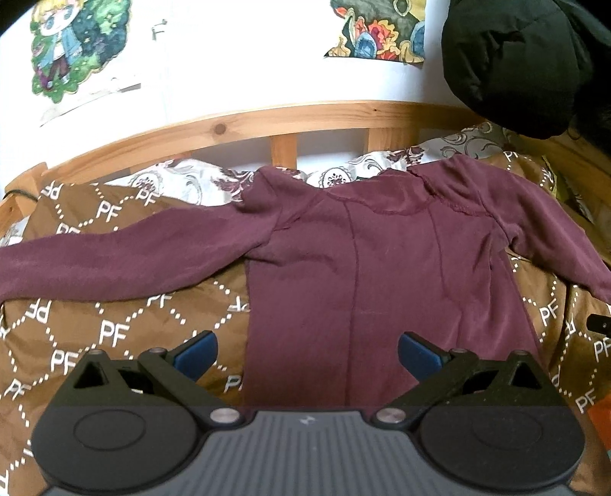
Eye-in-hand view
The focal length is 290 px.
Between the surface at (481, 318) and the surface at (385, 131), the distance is 40.5cm.
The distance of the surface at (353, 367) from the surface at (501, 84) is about 41.0cm.
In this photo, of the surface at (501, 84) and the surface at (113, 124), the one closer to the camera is the surface at (501, 84).
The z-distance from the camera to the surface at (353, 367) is 26.8cm.
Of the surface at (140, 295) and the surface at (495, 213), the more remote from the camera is the surface at (495, 213).
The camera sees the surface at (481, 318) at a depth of 28.9cm.
